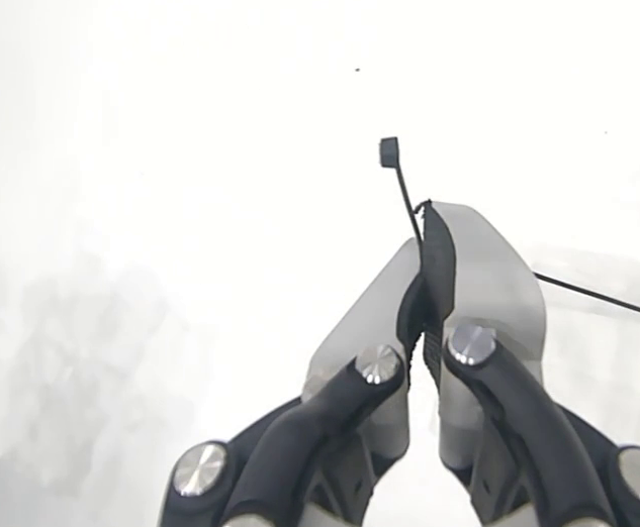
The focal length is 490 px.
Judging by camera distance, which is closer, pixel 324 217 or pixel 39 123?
pixel 324 217

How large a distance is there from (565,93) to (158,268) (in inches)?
12.20

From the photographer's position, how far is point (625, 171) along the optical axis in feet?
0.63

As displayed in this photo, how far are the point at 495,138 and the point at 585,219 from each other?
65mm

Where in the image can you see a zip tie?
[391, 153]

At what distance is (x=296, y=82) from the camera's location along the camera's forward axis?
0.31 metres

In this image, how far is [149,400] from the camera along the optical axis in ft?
1.26

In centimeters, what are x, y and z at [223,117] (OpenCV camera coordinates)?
(-6.1, -10.5, 34.5)

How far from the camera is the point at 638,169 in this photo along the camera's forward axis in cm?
18.9

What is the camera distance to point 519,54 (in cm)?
22.2

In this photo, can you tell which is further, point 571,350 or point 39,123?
point 39,123

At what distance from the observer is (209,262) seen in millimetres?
351

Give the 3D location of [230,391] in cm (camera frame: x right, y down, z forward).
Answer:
(-5.3, 8.6, 33.7)

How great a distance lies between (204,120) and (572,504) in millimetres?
346

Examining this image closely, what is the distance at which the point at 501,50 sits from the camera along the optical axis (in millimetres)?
227

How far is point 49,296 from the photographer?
460mm

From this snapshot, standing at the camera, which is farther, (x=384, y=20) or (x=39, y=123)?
(x=39, y=123)

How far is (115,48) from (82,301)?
20.9 centimetres
